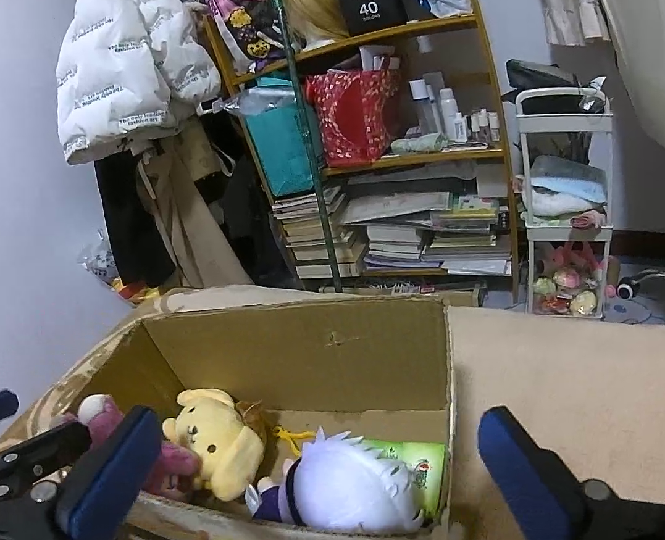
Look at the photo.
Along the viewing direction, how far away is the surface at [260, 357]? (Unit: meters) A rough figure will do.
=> Estimated at 0.28 meters.
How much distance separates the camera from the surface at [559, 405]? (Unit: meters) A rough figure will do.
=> 0.24 meters.
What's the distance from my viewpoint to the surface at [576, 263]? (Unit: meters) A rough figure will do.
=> The surface at [576, 263] sits about 0.89 meters away.
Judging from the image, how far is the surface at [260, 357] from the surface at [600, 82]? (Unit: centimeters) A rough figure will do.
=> It comes to 73 centimeters.
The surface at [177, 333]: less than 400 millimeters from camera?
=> Yep
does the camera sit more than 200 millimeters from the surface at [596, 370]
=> Yep
